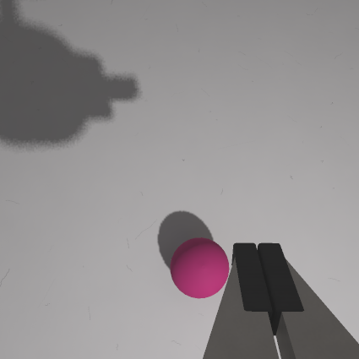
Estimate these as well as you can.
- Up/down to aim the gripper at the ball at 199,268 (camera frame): down
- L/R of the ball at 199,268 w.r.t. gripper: left
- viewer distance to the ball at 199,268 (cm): 24.0
